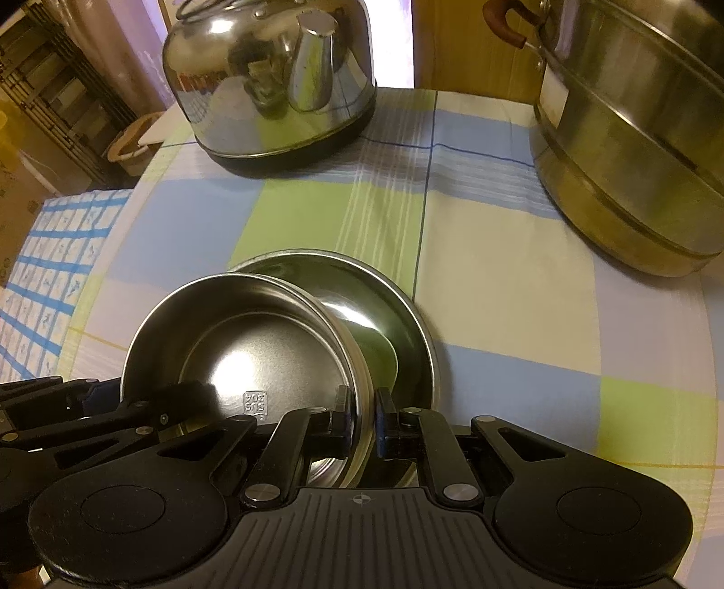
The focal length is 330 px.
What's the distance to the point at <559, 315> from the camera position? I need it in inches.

10

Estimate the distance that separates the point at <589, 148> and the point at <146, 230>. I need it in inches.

18

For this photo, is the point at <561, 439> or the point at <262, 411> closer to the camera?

point at <262, 411>

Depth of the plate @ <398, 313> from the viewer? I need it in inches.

9

